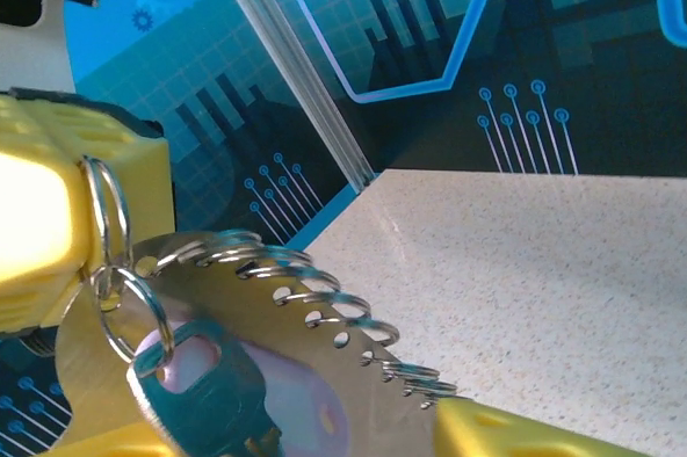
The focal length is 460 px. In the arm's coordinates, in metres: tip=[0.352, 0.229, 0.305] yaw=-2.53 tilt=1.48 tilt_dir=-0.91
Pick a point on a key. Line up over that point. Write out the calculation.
Key: pixel (203, 393)
Spot straight below the gripper: (332, 421)
Error right in the image ≈ -0.007 m
Error up in the image ≈ -0.011 m (measured in the arm's xy plane; from this camera angle, the point appears above the landing spot)
Image right, in the arm's axes = (cos(yaw), sin(yaw)) = (cos(-2.53), sin(-2.53)) = (-0.819, -0.574)
Image up, in the arm's axes = (-sin(yaw), cos(yaw)) = (0.574, -0.819)
Move = error right × image right + error up × image up = -0.007 × (-0.819, -0.574) + (-0.011) × (0.574, -0.819) = (-0.001, 0.013) m
New position = tip + move = (0.352, 0.229) + (-0.001, 0.013) = (0.351, 0.242) m
Length of the move = √((-0.001)² + 0.013²) = 0.013 m
Lined up already (within 0.02 m)? 0.013 < 0.02, so yes
